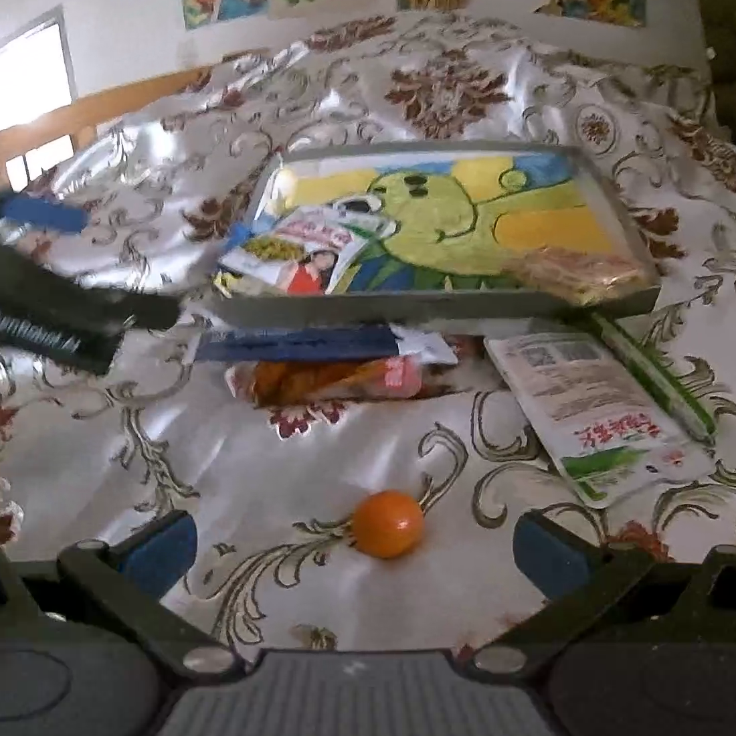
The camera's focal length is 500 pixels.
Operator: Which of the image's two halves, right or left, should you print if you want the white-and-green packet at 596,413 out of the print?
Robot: Left.
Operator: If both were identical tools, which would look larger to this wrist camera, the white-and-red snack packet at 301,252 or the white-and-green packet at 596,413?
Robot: The white-and-green packet.
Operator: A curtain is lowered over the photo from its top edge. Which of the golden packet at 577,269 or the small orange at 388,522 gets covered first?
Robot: The golden packet.
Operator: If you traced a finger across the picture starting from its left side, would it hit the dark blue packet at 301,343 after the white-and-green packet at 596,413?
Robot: No.
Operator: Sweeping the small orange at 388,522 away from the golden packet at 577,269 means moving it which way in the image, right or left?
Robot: Left.
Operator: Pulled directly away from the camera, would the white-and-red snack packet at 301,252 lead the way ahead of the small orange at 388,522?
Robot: Yes.
